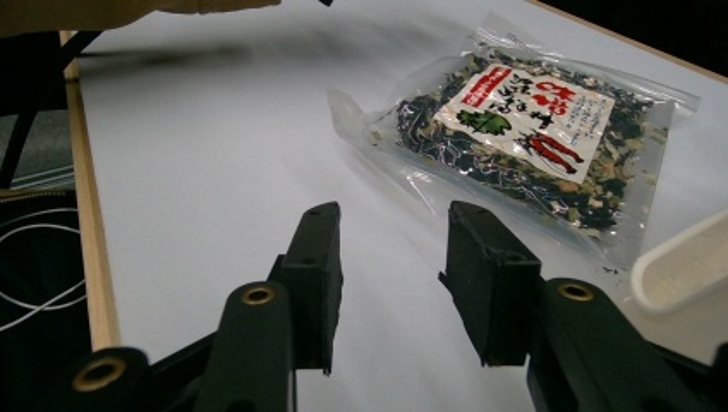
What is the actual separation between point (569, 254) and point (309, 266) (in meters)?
0.16

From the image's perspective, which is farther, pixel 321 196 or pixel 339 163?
pixel 339 163

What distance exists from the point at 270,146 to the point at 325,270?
0.19 metres

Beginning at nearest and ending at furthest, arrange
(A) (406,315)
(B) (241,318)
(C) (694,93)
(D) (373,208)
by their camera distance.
(B) (241,318)
(A) (406,315)
(D) (373,208)
(C) (694,93)

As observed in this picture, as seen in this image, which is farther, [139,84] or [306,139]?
[139,84]

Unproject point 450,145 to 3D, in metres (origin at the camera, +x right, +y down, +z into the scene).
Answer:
(0.055, -0.038, 0.235)

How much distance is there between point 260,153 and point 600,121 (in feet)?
0.78

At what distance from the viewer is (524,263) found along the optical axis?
72mm

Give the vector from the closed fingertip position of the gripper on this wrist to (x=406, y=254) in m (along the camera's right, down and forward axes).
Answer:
(0.013, 0.019, 0.081)

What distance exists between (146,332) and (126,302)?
20 mm

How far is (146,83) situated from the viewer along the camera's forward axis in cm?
30.0

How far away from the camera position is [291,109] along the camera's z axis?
283mm

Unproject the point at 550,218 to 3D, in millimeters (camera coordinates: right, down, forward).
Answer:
(101, 7, 200)

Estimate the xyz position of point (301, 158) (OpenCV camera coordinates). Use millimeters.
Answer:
(-40, -31, 243)

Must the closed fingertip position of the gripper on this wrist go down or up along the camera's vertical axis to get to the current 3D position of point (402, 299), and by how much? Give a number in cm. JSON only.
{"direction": "down", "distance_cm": 3.7}

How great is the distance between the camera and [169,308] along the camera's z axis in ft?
0.55

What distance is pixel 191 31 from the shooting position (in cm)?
36.9

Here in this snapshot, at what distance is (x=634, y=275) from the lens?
123mm

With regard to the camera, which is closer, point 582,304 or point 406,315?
point 582,304

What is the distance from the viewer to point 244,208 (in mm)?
211

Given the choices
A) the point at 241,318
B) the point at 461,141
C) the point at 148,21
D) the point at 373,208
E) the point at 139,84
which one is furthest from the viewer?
the point at 148,21

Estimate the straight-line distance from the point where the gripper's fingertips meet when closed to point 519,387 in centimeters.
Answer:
9.4

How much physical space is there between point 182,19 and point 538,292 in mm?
438

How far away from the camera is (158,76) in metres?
0.31

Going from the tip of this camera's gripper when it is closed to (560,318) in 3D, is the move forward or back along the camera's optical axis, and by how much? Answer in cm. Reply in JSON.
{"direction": "back", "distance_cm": 5.0}

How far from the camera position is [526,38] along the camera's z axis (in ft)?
1.21

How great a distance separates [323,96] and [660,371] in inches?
10.97
